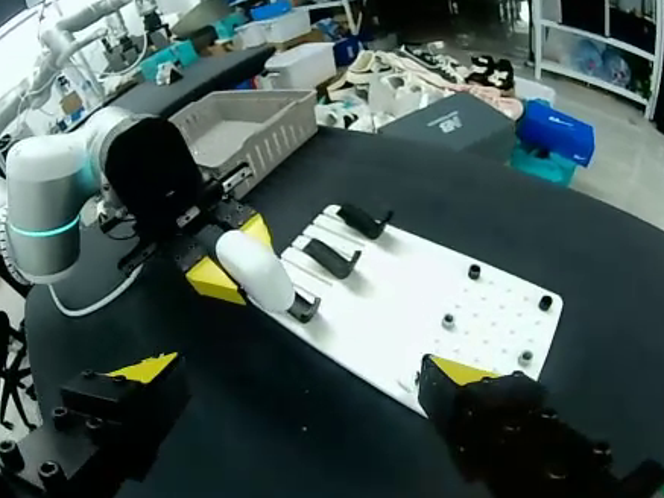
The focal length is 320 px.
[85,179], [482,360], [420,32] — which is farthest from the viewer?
[420,32]

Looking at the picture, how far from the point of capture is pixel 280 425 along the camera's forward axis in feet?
0.819

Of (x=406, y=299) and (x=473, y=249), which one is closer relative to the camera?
(x=406, y=299)

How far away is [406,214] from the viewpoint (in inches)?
15.06

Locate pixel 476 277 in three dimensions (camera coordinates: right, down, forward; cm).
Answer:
(14.1, 2.8, 29.0)

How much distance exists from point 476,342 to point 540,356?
0.208 ft

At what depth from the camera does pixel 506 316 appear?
10.26 inches

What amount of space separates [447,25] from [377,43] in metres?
1.085

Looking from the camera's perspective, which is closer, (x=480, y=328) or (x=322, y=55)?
(x=480, y=328)

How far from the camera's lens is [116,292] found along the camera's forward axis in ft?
1.311

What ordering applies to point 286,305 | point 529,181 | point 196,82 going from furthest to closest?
point 196,82
point 529,181
point 286,305

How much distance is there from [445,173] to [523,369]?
28.1 centimetres

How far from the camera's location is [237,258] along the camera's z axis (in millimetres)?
171

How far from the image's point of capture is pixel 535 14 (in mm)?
1791

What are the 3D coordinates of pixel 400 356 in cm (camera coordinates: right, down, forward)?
(6.1, 9.3, 26.4)

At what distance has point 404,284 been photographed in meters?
0.310

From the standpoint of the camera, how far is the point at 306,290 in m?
0.331

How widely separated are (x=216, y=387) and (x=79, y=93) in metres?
3.563

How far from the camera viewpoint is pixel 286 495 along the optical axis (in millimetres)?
205

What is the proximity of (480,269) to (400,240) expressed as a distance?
0.094 m

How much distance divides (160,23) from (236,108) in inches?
37.63

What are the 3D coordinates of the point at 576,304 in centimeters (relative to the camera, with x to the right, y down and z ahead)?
(24.8, 5.7, 25.1)
